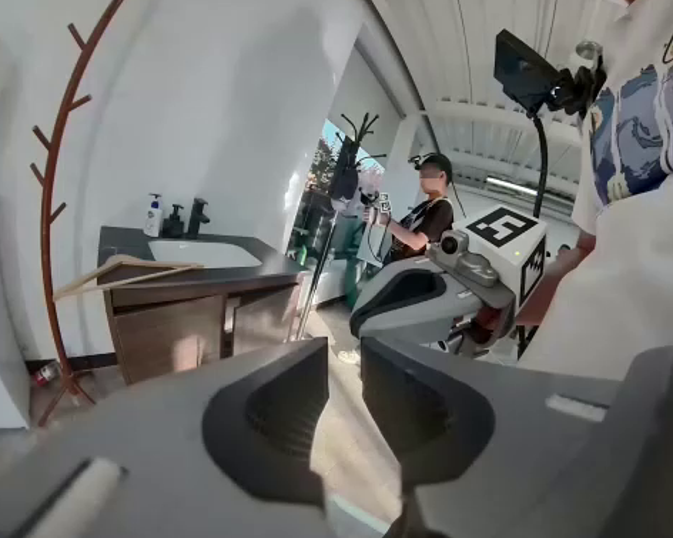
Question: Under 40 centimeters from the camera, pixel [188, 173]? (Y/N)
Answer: N.

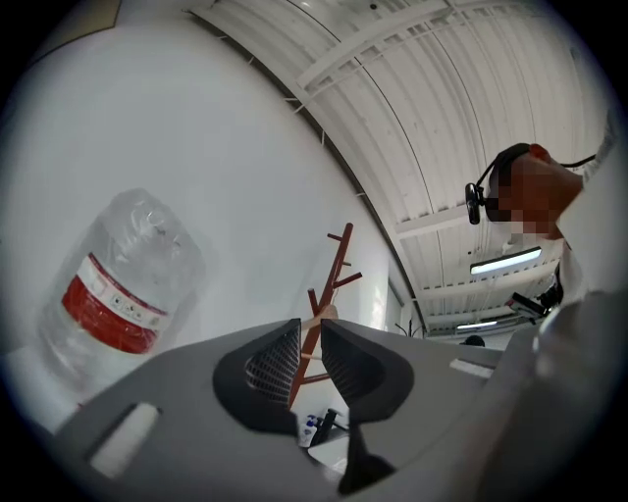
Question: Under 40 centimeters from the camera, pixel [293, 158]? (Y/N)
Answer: N.

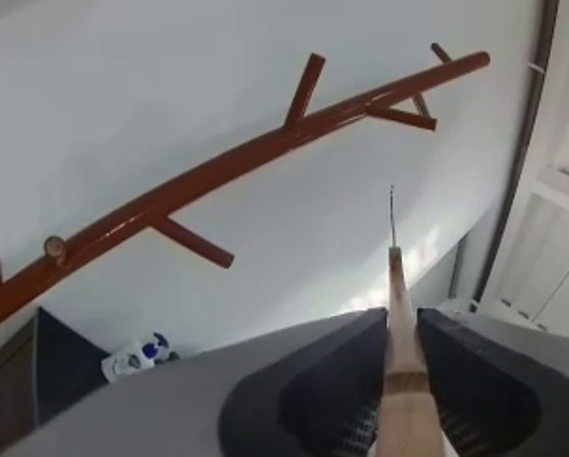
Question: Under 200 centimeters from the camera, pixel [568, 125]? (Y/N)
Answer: Y.

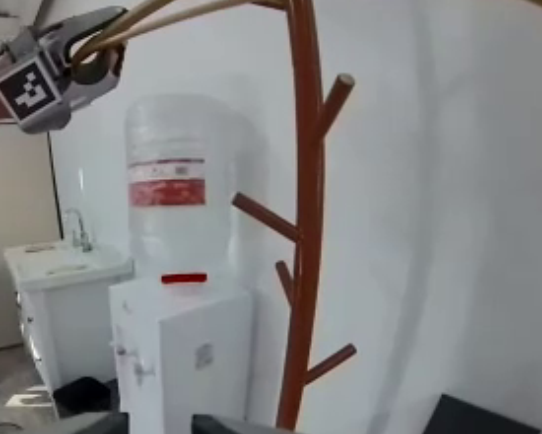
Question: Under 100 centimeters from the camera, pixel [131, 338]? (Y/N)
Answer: Y.

